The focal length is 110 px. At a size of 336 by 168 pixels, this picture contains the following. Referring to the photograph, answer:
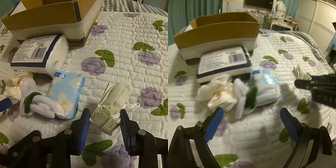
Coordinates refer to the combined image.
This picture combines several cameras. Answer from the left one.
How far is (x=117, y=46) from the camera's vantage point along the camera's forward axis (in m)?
0.20

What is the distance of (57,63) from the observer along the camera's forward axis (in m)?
0.18

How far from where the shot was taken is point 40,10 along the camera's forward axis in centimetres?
14.1

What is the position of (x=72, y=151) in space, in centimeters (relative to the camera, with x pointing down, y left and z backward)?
(4.7, 1.0, -6.5)

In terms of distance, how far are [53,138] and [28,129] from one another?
0.12 metres

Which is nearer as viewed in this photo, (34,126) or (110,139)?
(110,139)

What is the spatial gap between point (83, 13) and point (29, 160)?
0.20m

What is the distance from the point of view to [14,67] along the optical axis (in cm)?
18.8

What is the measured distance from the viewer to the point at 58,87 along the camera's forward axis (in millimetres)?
162

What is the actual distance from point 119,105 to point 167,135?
9.1cm

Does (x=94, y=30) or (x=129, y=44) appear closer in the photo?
(x=129, y=44)

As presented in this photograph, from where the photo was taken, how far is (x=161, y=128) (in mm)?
113

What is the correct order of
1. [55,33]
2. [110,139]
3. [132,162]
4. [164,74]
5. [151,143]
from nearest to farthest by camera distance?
[151,143]
[132,162]
[110,139]
[164,74]
[55,33]

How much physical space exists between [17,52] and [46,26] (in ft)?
0.29

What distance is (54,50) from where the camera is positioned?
0.553 ft

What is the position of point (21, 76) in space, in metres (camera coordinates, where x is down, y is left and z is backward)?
(-0.012, 0.111, -0.164)

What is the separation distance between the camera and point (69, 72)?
17.0 cm
